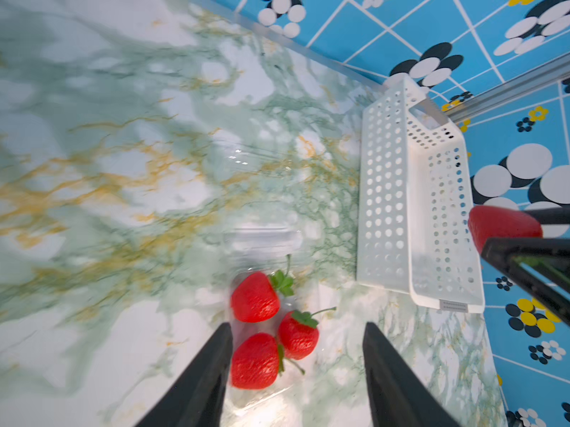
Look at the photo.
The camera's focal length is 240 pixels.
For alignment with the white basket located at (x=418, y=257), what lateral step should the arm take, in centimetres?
right: 22.3cm
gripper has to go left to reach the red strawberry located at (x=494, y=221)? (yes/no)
no
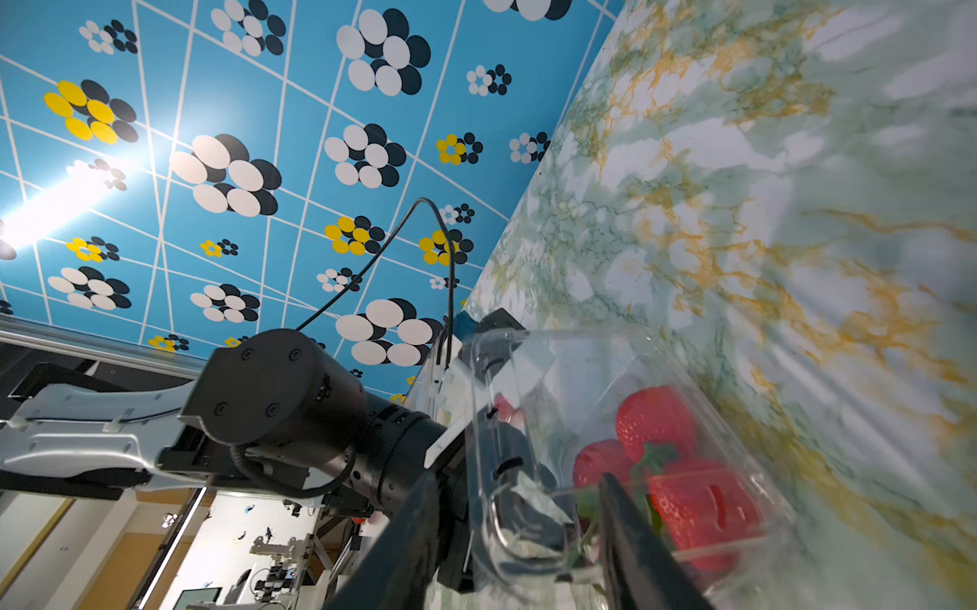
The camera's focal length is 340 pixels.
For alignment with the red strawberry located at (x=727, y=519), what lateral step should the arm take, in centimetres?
right: 8.2cm
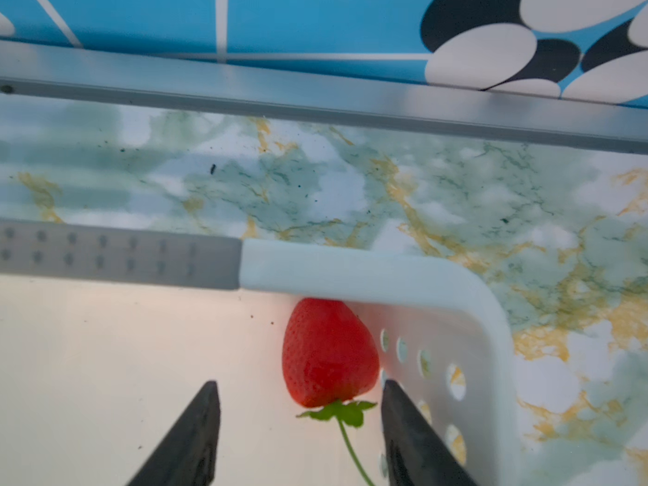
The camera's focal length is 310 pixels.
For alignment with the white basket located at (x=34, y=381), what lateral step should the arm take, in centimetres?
left: 11.2cm
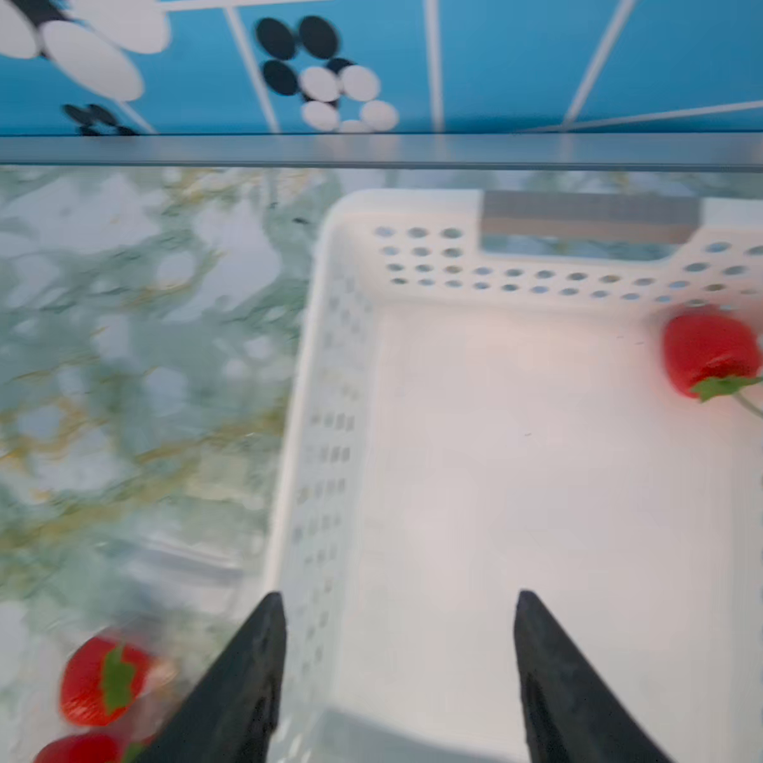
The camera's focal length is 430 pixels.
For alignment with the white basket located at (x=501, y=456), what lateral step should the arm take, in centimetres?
right: 5.9cm
